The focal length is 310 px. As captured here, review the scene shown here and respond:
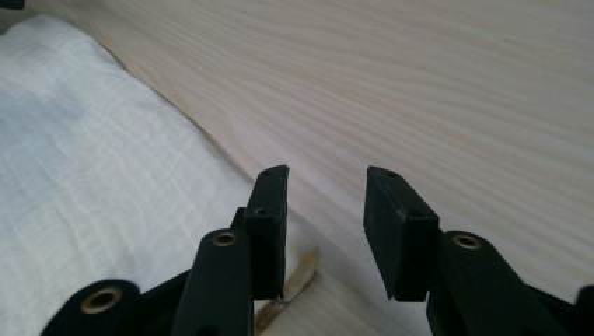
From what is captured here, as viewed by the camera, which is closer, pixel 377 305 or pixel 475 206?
pixel 377 305

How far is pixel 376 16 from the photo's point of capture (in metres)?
0.236

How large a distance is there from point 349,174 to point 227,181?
0.064 meters

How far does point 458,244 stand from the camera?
66 mm

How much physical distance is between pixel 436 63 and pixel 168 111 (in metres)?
0.177

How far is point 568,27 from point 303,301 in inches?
10.10

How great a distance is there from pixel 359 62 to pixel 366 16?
0.058m

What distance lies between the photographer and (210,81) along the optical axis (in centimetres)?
20.5

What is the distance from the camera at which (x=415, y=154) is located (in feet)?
0.529

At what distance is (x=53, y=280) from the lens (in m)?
0.138

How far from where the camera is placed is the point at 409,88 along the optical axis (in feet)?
0.619

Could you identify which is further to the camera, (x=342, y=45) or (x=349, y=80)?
(x=342, y=45)

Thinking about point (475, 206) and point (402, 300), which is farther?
point (475, 206)

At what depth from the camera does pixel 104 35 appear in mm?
248

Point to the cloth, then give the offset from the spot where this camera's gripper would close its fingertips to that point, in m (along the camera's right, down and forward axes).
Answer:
(98, 174), offset (-0.119, -0.003, 0.057)

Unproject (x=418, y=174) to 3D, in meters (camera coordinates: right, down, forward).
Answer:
(0.062, 0.003, 0.154)

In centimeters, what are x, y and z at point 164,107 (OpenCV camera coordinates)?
(-8.5, -3.9, 19.5)

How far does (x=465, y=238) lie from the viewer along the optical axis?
6.8cm
